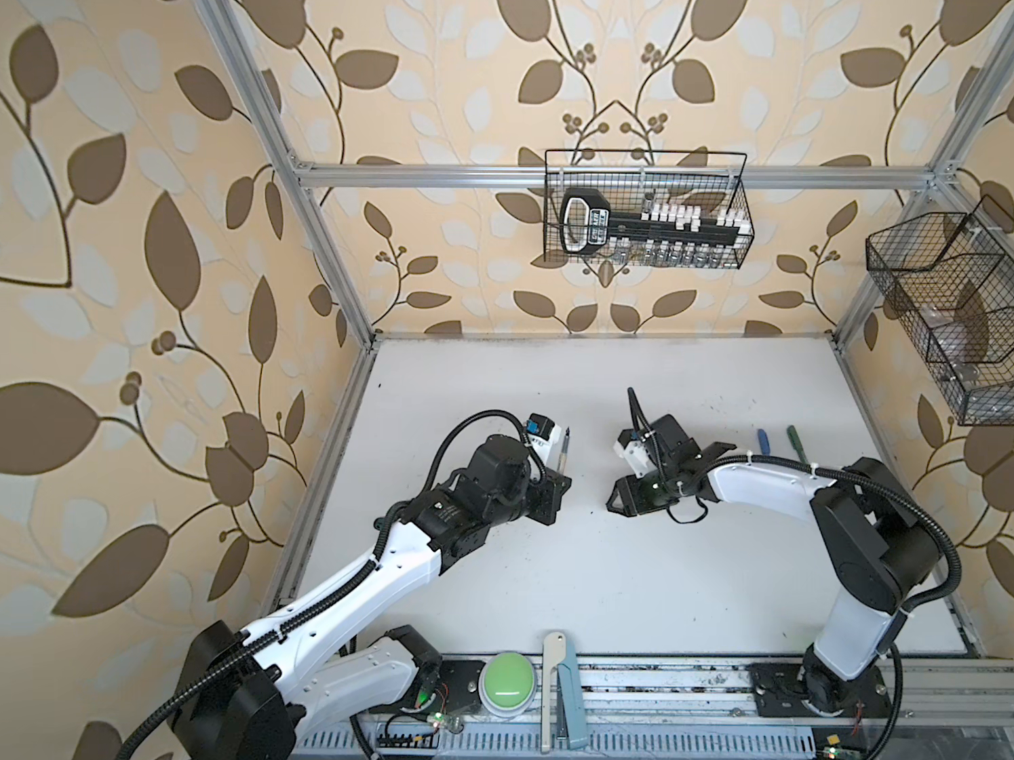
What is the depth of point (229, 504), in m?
0.79
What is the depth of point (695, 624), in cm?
81.8
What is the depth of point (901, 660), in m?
0.70
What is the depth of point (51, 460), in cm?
53.7
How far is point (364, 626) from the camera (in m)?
0.49
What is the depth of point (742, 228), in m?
0.84
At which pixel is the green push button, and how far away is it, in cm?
(508, 679), 73.9 cm
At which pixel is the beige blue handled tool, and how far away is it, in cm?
(554, 644), 76.1 cm
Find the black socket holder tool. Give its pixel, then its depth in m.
(587, 225), 0.853 m
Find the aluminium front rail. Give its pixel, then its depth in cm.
(639, 692), 75.8 cm
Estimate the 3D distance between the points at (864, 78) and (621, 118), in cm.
39.9
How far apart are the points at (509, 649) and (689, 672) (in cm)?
28.2
